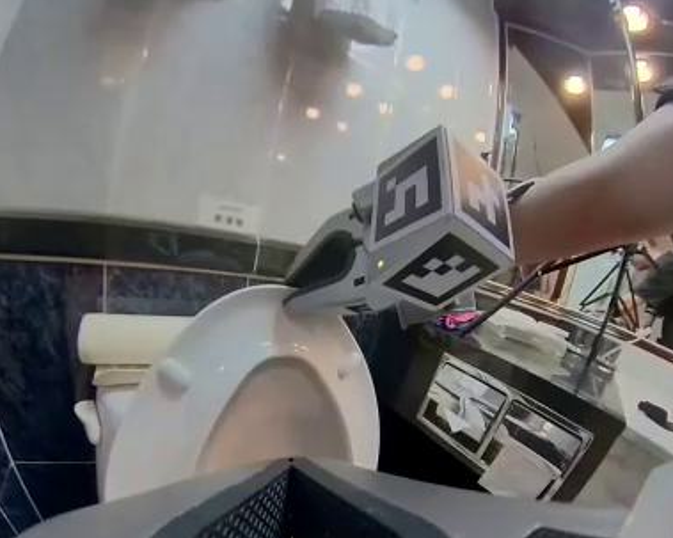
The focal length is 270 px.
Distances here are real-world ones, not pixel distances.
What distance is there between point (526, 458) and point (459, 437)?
13.7 cm

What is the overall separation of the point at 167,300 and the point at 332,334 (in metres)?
0.272

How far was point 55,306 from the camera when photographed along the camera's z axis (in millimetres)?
266

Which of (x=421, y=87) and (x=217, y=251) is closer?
(x=217, y=251)

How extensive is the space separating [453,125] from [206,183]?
0.663 meters

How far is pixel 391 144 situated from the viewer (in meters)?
0.587

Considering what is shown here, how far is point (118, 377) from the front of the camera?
249mm

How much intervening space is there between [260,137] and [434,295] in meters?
0.383

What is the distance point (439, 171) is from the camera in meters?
0.143

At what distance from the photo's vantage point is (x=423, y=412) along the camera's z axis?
529 millimetres

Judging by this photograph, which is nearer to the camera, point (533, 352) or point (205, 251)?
point (205, 251)

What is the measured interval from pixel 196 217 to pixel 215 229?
36mm

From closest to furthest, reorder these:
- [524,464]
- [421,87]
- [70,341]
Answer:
[70,341], [524,464], [421,87]

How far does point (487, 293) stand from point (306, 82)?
2.591 feet

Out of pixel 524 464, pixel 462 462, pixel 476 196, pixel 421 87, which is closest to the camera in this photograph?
pixel 476 196

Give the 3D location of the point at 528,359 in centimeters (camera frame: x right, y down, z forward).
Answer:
(51.7, 21.6, 62.9)

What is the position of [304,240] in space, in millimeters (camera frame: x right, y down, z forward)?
(-58, -54, 504)

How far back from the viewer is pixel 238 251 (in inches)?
16.90

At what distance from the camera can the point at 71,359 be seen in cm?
28.3

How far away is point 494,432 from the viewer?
40.6cm

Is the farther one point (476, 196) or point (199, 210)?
point (199, 210)

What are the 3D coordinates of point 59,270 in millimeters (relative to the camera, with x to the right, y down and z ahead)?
(-388, -18, 267)

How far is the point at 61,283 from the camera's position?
0.885ft
